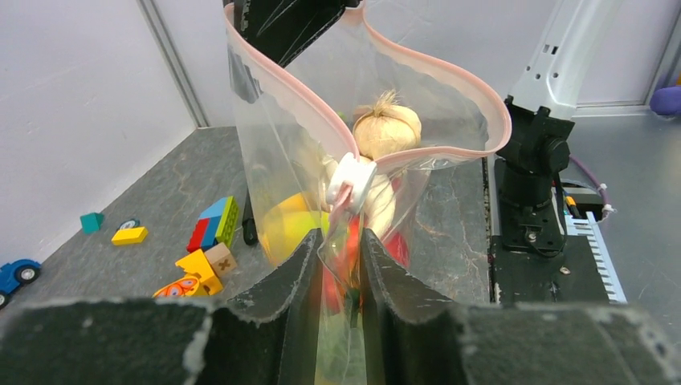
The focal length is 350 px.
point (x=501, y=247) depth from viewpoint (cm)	44.3
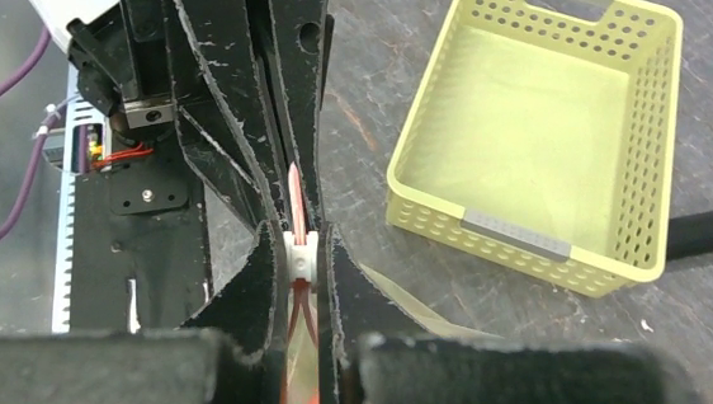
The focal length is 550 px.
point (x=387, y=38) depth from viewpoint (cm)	60.3
